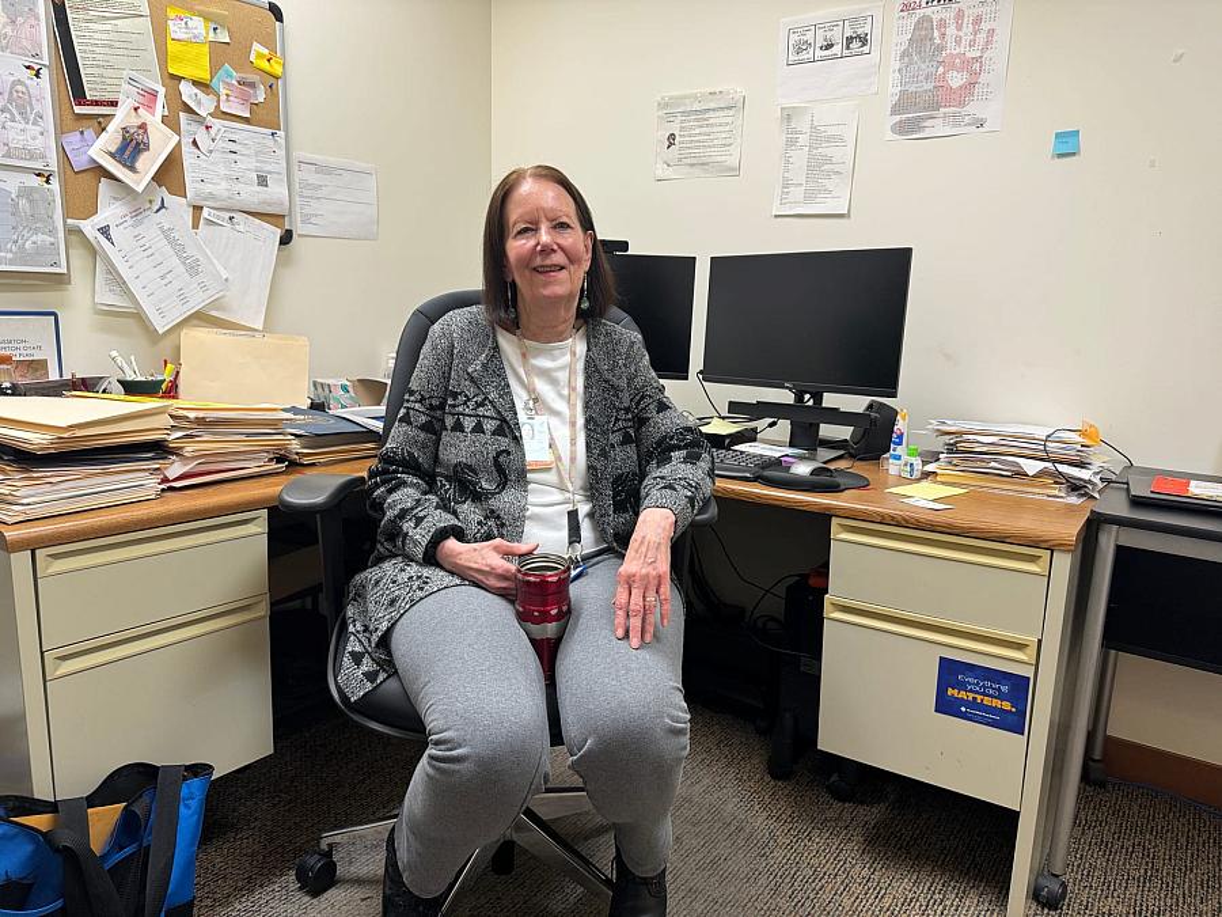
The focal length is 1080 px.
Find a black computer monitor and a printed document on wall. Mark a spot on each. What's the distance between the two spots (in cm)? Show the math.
Black computer monitor: pixel (808, 328), depth ≈ 234.2 cm
Printed document on wall: pixel (156, 260), depth ≈ 226.3 cm
Gap in the image plane ≈ 138.9 cm
Depth gap = 234.2 − 226.3 = 7.9 cm
Distance = √(gap in the image plane² + depth gap²) = √(138.9² + 7.9²) = 139.1 cm
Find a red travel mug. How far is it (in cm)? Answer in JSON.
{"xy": [543, 605], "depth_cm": 163.0}
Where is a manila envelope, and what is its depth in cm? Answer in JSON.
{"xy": [243, 367], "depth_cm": 228.3}
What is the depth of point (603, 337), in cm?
192.8
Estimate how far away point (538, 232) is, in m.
1.821
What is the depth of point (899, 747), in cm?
196.7
